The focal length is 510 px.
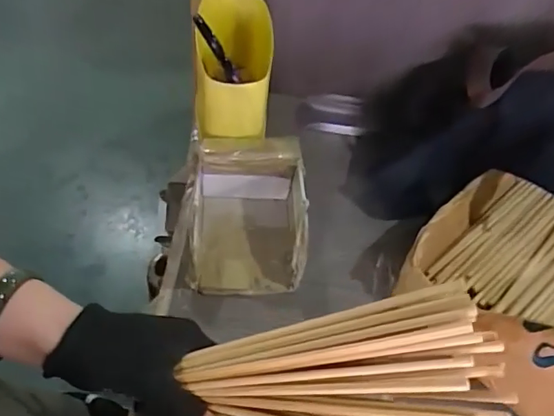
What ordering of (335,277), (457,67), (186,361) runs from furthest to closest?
(457,67), (335,277), (186,361)

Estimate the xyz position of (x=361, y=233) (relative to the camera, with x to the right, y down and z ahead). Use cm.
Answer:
(8.4, 2.9, 52.2)

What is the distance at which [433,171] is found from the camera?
21.21 inches

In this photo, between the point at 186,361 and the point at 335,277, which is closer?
the point at 186,361

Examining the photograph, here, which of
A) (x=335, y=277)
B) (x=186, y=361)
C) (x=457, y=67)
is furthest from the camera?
(x=457, y=67)

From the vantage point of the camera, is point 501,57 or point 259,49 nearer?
point 501,57

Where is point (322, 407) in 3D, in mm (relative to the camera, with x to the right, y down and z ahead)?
(27, 124, 303)

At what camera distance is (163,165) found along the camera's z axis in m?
1.53

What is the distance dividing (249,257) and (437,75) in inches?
11.77

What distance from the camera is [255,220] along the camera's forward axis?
0.52 m

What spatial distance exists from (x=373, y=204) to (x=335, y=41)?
30.5 cm

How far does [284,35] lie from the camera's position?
776 millimetres

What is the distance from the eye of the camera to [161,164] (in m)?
1.53

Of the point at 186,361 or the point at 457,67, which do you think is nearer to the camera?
the point at 186,361

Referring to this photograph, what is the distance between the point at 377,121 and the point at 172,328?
0.38 metres

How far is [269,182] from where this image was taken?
51.7cm

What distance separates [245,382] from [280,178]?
23.9cm

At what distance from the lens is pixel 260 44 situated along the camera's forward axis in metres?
0.58

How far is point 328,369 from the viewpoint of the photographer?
0.999 ft

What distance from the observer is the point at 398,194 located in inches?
21.82

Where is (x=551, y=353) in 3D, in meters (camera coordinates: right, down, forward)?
(0.195, 0.106, 0.366)

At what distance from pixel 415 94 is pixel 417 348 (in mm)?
383

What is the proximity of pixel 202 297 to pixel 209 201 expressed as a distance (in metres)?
0.11
